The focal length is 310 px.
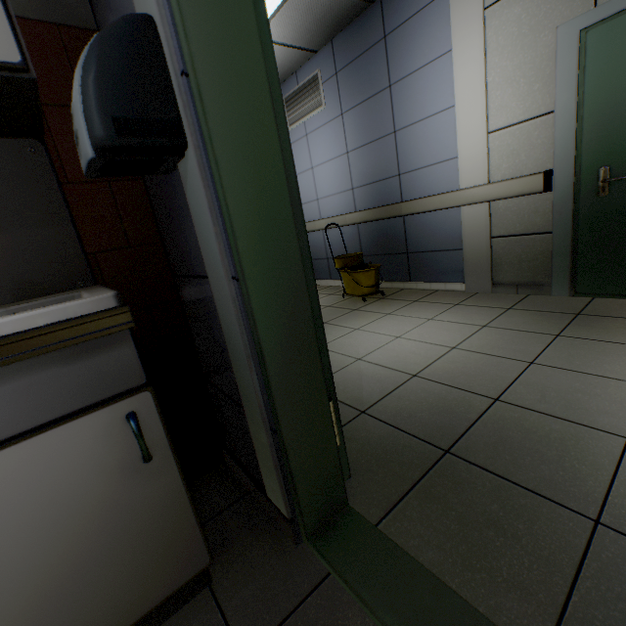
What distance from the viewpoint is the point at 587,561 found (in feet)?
2.93

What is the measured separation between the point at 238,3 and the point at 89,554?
139 cm

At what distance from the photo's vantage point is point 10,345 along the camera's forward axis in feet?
1.95

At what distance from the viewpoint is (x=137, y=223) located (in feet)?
4.14

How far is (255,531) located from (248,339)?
79 centimetres

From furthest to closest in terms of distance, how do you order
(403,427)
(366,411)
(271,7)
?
(271,7) > (366,411) > (403,427)

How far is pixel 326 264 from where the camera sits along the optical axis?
550 cm

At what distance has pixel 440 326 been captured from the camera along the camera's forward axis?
9.18ft

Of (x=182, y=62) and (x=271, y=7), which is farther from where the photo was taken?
(x=271, y=7)

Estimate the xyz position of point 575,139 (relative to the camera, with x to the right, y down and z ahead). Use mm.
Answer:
(2160, -1428, 2574)

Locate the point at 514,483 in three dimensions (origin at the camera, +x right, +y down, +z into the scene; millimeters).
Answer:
(753, 639, 1172)

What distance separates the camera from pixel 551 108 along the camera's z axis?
2639 millimetres

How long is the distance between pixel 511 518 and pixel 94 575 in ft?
4.06

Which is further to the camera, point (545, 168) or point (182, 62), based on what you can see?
point (545, 168)

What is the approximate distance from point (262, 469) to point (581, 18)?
12.3 feet

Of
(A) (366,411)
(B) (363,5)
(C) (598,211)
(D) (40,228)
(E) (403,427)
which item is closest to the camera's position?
(D) (40,228)

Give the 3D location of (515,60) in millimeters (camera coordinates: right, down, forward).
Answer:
(1764, -2198, 2721)

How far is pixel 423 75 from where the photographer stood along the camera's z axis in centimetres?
334

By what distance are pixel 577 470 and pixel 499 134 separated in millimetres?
3017

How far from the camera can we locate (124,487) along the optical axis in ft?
2.64

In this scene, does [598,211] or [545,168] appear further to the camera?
[545,168]

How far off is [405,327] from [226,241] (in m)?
2.39

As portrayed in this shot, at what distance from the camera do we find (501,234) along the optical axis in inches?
127
